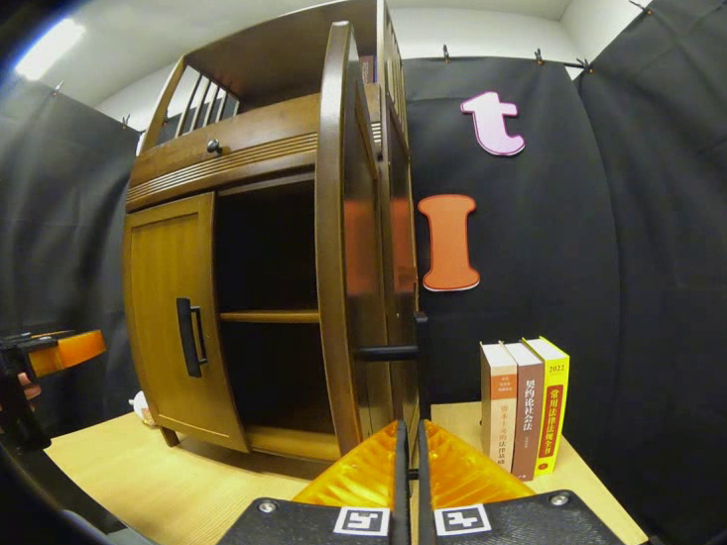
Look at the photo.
Find the distance between point column 171, row 183 and the camera.
~505 millimeters
Identify the one closer to the camera: point column 659, row 163 or point column 549, row 121.
point column 659, row 163
What's the camera depth reading for point column 633, row 148?
~657 millimeters
Find out if point column 221, row 345 is farther than 200 millimeters from the camera
yes
How far from the camera would you say point column 487, row 377 is?
~465 millimeters
